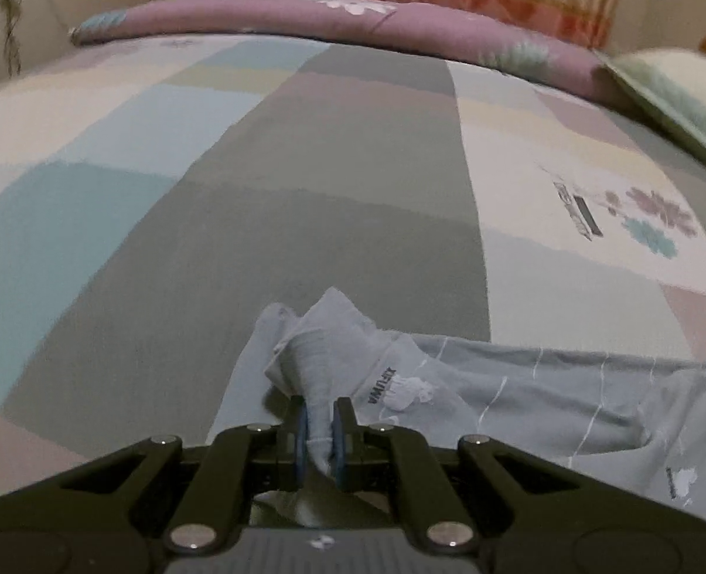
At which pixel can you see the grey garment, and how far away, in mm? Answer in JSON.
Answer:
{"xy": [549, 401], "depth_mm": 199}

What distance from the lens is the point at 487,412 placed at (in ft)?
0.62

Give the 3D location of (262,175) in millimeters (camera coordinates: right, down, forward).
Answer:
(-73, -91, 342)

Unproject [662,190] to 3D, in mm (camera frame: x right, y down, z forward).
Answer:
(435, -137, 487)

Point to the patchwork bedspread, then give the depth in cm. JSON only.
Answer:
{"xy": [268, 190], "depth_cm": 32.5}

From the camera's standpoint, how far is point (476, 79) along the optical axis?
726 millimetres

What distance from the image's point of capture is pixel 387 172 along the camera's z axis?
0.37m

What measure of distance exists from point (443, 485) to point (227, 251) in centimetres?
22.2

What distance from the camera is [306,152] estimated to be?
0.38 m

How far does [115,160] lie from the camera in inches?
13.74

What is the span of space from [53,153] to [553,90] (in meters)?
0.91

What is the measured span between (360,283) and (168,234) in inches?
5.24

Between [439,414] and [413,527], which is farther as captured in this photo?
[439,414]

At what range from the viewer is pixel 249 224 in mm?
289

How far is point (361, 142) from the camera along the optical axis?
0.41 meters

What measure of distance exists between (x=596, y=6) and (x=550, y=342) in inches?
102.11

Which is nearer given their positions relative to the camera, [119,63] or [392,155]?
[392,155]

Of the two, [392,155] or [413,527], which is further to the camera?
[392,155]

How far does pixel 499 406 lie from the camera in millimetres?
194
